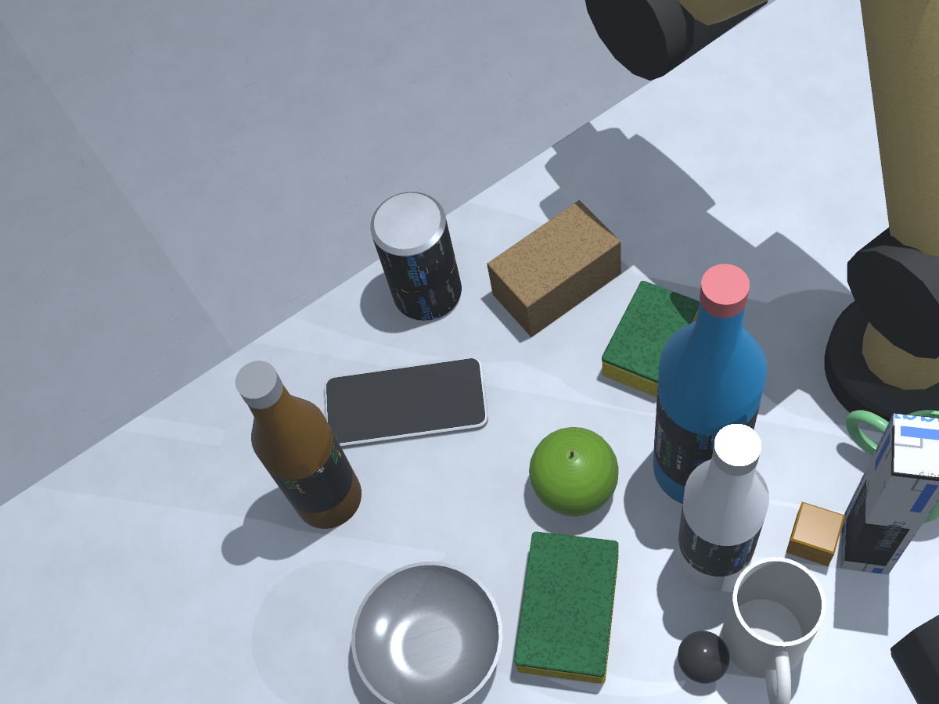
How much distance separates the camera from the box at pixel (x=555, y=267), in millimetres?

1044 millimetres

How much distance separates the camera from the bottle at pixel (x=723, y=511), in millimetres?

813 millimetres

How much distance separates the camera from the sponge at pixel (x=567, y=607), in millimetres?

926 millimetres

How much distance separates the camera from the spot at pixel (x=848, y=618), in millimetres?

928 millimetres

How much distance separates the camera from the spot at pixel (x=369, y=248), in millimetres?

2151 millimetres

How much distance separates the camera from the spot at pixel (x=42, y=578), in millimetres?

1023 millimetres

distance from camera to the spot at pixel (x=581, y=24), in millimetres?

2345 millimetres

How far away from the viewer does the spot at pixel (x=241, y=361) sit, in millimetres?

1102 millimetres

